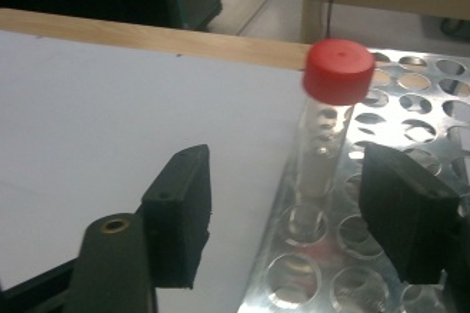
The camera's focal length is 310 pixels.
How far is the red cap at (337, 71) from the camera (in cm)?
8.9
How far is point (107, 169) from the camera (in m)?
0.247
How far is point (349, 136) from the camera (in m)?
0.164
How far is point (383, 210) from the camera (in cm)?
8.9
